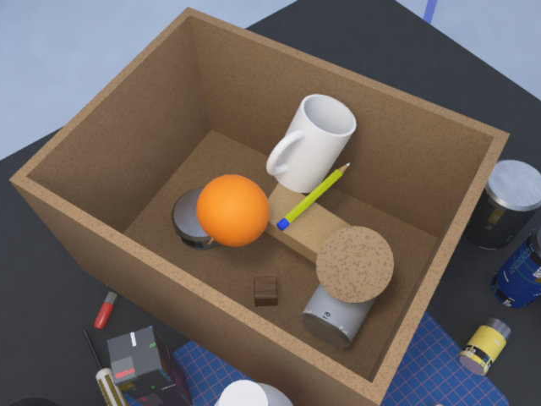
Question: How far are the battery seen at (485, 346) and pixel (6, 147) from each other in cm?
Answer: 153.2

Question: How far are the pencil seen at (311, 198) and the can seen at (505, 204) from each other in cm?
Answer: 22.9

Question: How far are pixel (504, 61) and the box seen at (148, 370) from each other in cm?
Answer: 170.7

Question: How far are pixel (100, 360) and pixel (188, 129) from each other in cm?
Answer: 33.6

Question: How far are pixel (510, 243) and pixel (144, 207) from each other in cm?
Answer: 50.9

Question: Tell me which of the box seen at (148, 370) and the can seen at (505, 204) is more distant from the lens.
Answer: can

